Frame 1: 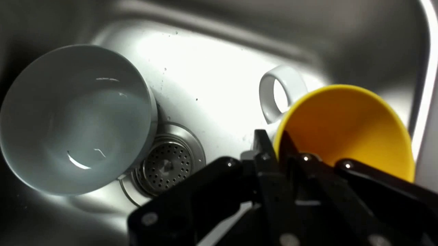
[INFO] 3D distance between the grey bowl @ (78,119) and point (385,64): 382 mm
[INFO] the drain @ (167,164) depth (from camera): 343 mm
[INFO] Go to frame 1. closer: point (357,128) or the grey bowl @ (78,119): Point (357,128)
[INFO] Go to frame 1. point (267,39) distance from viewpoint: 340 mm
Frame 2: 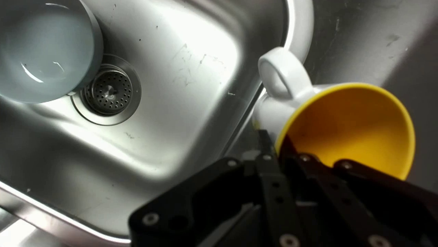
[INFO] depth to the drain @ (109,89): 425 mm
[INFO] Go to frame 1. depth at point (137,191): 340 mm
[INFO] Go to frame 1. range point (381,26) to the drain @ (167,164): 289 mm
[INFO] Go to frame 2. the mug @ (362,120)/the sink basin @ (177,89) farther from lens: The sink basin
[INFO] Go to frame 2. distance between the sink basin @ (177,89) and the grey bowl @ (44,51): 223 mm
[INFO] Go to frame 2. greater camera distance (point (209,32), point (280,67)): Point (209,32)
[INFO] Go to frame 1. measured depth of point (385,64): 247 mm
